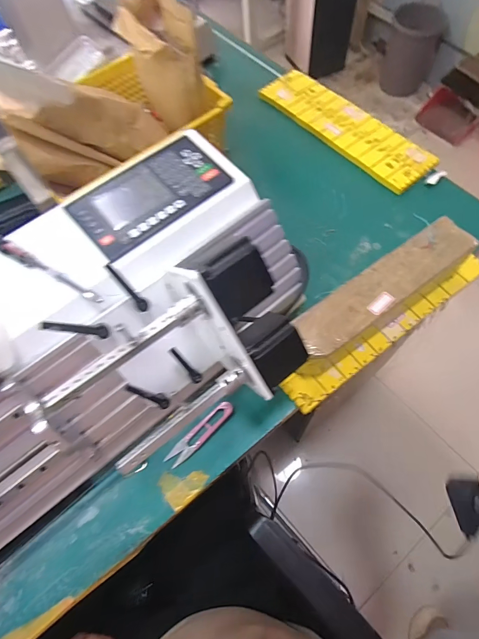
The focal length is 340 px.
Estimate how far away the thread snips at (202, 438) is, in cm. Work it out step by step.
Edge pixels: (170, 466), (233, 407)
Actual size ≈ 10.9 cm
Apparent size = √((233 - 170)² + (466 - 407)²) = 86 px
Distance from the camera = focal length · actual size / apparent size = 340 · 10.9 / 86 = 43.1 cm
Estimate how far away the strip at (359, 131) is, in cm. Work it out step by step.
Edge pixels: (270, 82), (421, 178)
Actual size ≈ 32.5 cm
Apparent size = √((421 - 270)² + (178 - 82)²) = 179 px
Distance from the camera = focal length · actual size / apparent size = 340 · 32.5 / 179 = 61.7 cm
